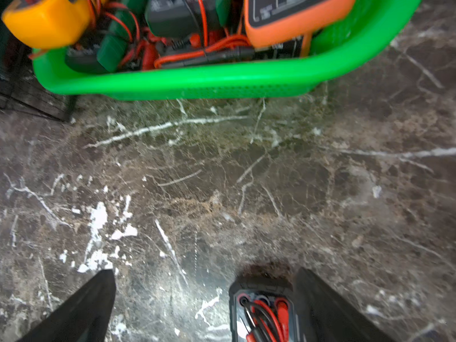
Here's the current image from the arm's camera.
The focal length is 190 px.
- gripper advance to level with the yellow multimeter at 49,24: 143 millimetres
- gripper-frame up/down to the yellow multimeter at 49,24: up: 121 millimetres
- pre-approach TCP alignment for the green basket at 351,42: right: 94 millimetres; up: 102 millimetres
